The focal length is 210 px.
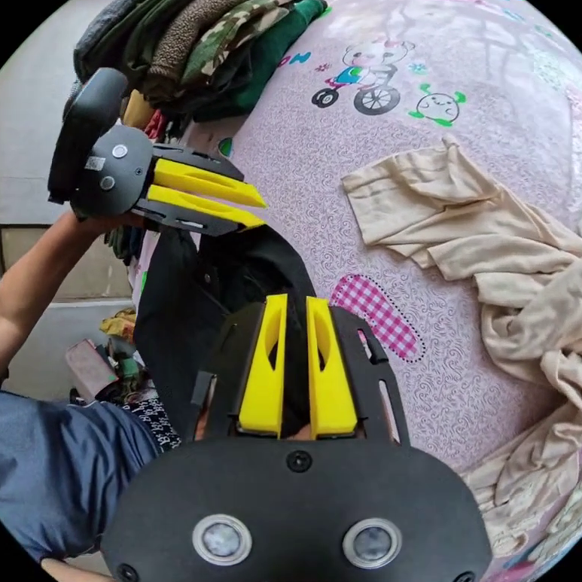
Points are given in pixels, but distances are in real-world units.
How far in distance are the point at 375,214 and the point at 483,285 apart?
0.571 ft

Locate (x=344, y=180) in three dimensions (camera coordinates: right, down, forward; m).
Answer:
(0.084, -0.175, 0.301)

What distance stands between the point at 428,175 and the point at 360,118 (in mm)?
175

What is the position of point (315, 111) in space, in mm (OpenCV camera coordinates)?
(50, -370, 341)

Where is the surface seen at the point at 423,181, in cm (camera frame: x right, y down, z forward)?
(17.2, -14.5, 22.2)

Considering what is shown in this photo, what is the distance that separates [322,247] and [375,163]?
0.160 m

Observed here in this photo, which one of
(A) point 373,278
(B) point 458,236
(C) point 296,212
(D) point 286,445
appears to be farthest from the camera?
(C) point 296,212

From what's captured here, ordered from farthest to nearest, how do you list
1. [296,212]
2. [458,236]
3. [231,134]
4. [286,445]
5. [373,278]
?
[231,134], [296,212], [373,278], [458,236], [286,445]

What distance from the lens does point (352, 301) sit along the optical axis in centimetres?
30.7

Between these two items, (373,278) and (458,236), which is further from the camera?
(373,278)

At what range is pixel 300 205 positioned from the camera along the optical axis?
1.200ft

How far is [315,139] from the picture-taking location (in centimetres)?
34.1

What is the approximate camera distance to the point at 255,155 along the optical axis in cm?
45.0

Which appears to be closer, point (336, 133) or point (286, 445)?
point (286, 445)

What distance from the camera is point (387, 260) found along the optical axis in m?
0.275

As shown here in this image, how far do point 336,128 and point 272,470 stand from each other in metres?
0.446

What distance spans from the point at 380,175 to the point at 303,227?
157 millimetres

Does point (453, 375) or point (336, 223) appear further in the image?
point (336, 223)

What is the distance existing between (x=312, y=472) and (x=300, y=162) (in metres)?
0.438

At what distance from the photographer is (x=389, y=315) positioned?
0.272 metres

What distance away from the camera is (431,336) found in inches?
9.24

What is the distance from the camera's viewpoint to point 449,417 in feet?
0.678

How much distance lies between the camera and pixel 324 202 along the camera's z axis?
33.6cm
